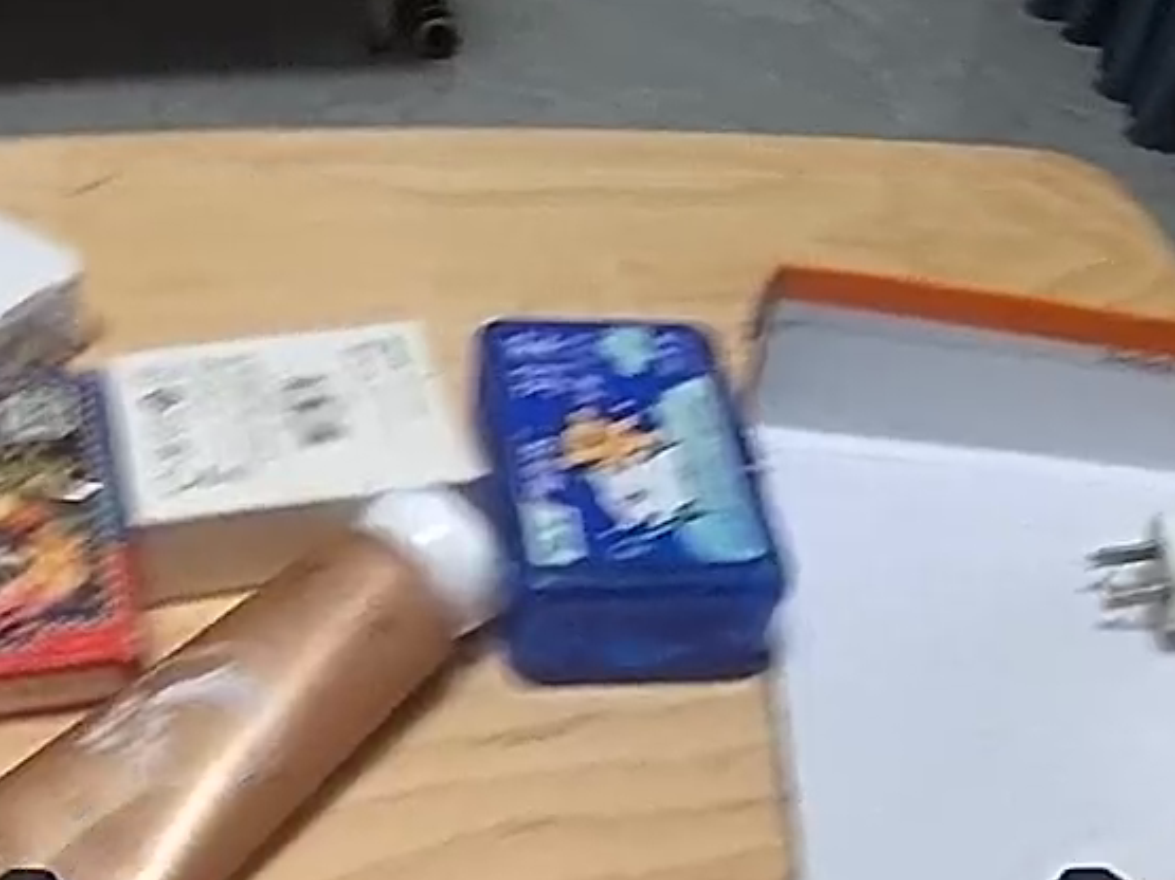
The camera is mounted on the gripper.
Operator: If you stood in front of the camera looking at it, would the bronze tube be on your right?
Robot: Yes.
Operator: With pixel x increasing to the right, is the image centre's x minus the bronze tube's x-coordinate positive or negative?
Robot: Positive.
